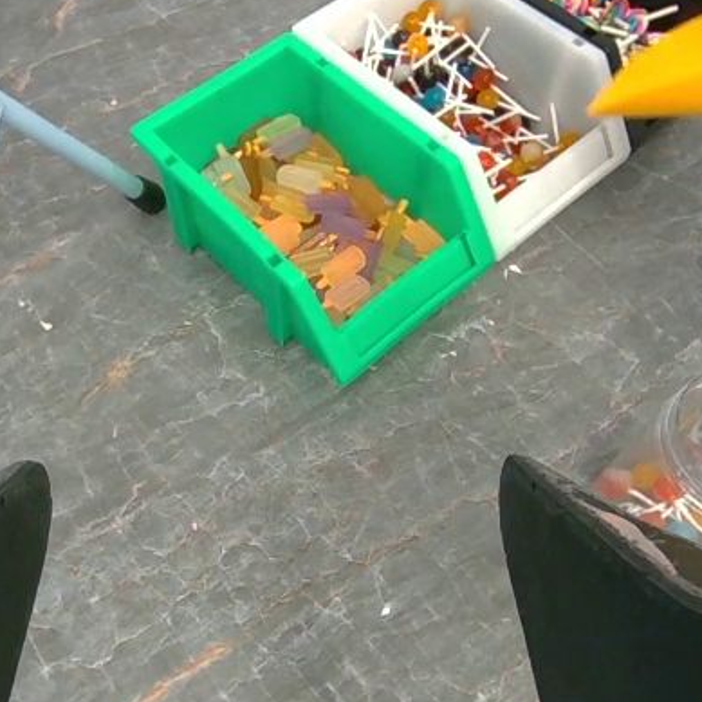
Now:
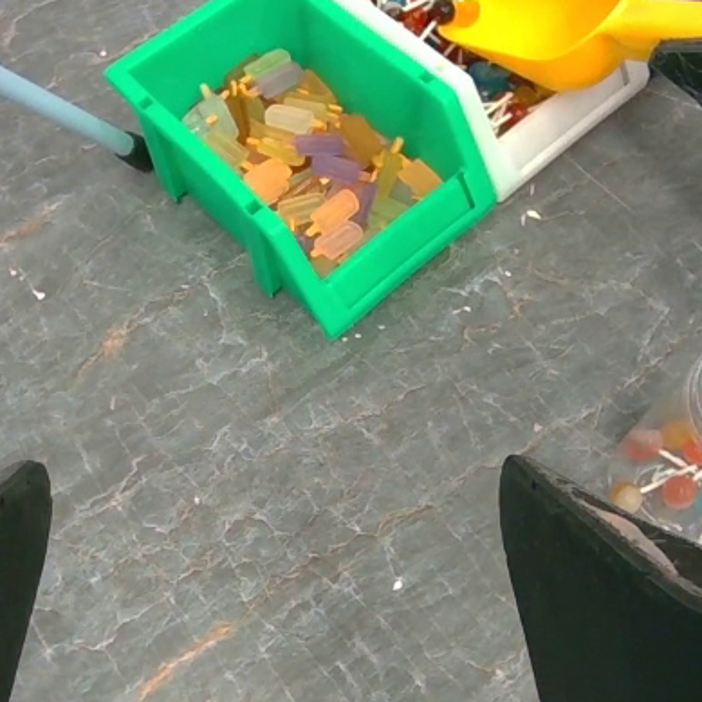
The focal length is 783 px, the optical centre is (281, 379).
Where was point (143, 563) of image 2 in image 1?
[141, 585]
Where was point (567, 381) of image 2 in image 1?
[545, 423]
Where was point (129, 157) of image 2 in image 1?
[137, 200]
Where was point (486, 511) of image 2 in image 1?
[470, 542]
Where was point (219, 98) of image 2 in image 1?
[233, 157]
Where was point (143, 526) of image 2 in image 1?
[142, 549]
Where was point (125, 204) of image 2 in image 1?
[131, 244]
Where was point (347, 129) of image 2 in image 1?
[354, 189]
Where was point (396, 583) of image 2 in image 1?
[384, 609]
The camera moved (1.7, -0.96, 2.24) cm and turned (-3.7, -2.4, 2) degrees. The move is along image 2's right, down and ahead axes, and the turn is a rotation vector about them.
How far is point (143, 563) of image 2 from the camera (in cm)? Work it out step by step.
Match in image 1: (141, 585)
Lens distortion: small
With the camera's turn undone = (141, 585) rotated by (3.7, 2.4, -2) degrees = (183, 535)
Disparity in x = 183 - 143 = 40 px
Pixels from centre = 183 - 281 = -98 px
Depth = (focal length × move right - pixels from centre × move ahead) / disparity = (783 × 1.7 - (-98) × 2.24) / 40 = (1331.1 - (-219.52)) / 40 = 1550.62 / 40 = 38.8 cm
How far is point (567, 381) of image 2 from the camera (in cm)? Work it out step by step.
Match in image 1: (545, 423)
Lens distortion: small
With the camera's turn undone = (545, 423) rotated by (3.7, 2.4, -2) degrees = (582, 363)
Disparity in y = 363 - 381 = -18 px
Pixels from centre = 363 - 379 = -16 px
Depth = (focal length × move down - pixels from centre × move ahead) / disparity = (783 × (-0.96) - (-16) × 2.24) / (-18) = (-751.68 - (-35.84)) / (-18) = -715.84 / (-18) = 39.8 cm
